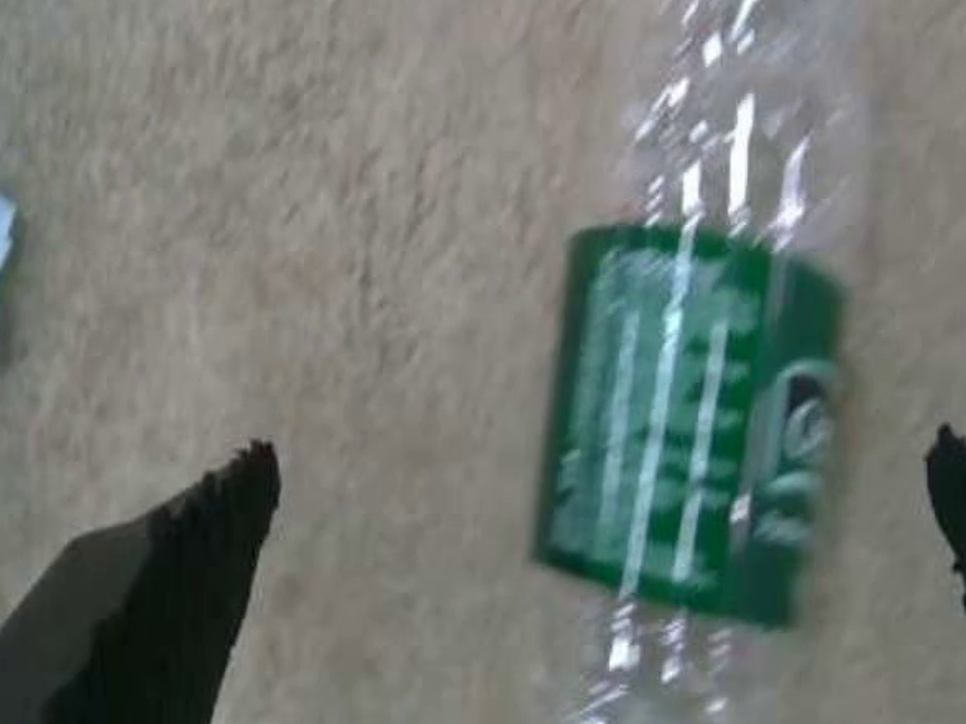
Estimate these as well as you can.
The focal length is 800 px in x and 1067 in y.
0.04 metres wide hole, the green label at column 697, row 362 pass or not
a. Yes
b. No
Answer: b. No
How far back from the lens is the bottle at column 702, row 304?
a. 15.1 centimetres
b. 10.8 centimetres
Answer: a. 15.1 centimetres
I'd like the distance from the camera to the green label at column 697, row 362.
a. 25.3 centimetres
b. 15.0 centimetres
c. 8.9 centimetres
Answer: b. 15.0 centimetres
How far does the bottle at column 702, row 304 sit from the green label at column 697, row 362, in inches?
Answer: 0.3 inches
